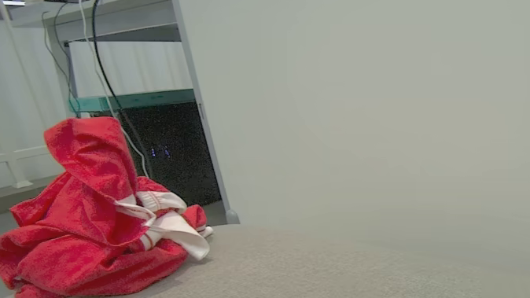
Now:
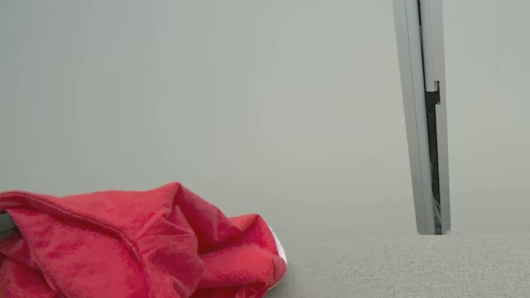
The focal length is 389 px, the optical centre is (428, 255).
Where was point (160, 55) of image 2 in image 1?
[401, 61]
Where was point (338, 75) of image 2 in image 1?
out of view
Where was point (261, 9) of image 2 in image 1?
[515, 25]
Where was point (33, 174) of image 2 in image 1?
[264, 148]
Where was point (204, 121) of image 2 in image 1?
[422, 129]
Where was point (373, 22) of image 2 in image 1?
out of view
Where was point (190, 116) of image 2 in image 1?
[411, 122]
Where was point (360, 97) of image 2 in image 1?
out of view
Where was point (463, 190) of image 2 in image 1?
out of view
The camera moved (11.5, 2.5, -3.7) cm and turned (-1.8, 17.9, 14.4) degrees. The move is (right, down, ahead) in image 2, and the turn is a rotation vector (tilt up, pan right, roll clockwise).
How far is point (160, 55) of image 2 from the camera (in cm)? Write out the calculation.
Match in image 1: (401, 61)
Lens distortion: too large to triangulate
Depth by eye ≈ 61.0 cm
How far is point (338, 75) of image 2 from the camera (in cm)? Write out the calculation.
Match in image 1: out of view, so can't triangulate
Depth by eye ≈ 60.0 cm
